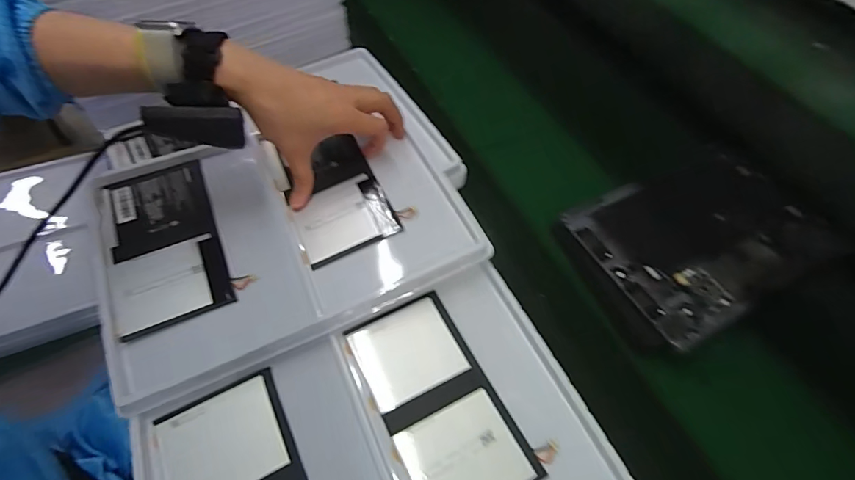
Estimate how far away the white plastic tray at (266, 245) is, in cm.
40.7
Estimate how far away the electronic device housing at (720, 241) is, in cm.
44.4
